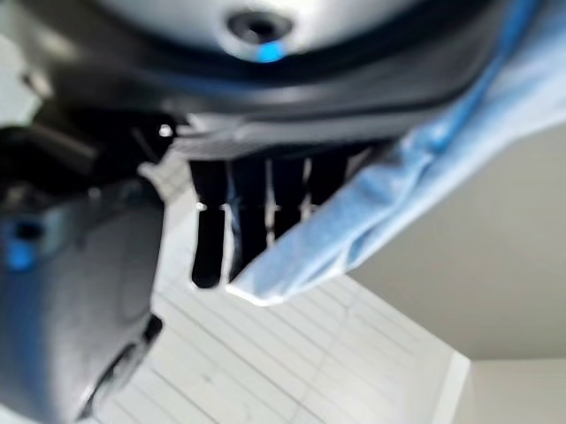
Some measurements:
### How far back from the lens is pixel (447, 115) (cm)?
6.6cm

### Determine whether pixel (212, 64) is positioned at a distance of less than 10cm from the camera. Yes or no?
yes

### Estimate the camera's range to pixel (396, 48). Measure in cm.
5.2cm

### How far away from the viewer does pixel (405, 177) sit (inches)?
3.0in

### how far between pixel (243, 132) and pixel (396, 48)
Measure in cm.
3.6cm

